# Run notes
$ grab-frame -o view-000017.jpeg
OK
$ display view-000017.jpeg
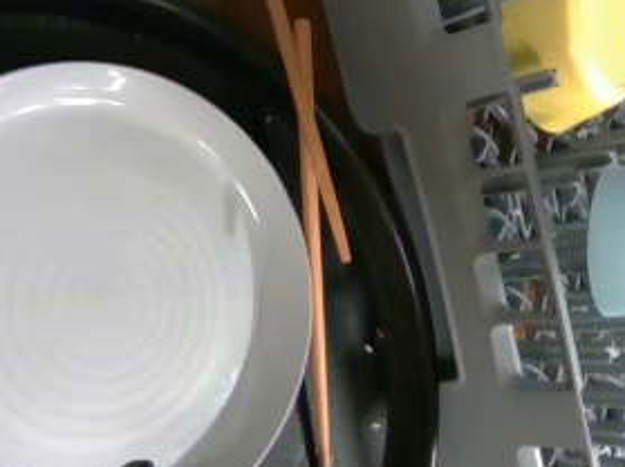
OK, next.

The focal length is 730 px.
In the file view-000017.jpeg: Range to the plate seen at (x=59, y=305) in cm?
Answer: 29.4 cm
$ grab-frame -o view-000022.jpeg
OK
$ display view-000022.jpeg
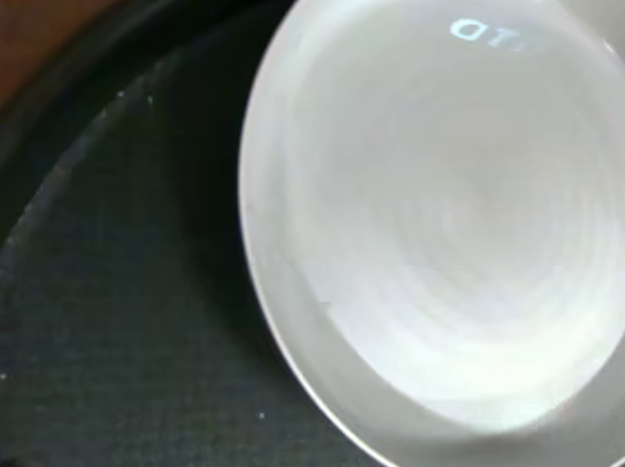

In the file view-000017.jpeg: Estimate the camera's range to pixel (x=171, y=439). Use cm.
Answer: 31.9 cm
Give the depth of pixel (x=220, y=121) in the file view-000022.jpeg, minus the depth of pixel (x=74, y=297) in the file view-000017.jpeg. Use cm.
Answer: -7.5 cm
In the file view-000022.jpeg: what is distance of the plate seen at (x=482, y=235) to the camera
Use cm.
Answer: 24.5 cm
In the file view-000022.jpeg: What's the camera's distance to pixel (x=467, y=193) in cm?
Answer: 24.5 cm
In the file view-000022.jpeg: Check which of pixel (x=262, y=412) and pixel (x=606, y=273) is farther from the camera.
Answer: Pixel (x=606, y=273)
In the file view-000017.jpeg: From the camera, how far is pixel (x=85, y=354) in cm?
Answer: 29.9 cm
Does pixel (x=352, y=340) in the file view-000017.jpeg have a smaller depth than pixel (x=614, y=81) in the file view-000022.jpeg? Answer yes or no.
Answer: No
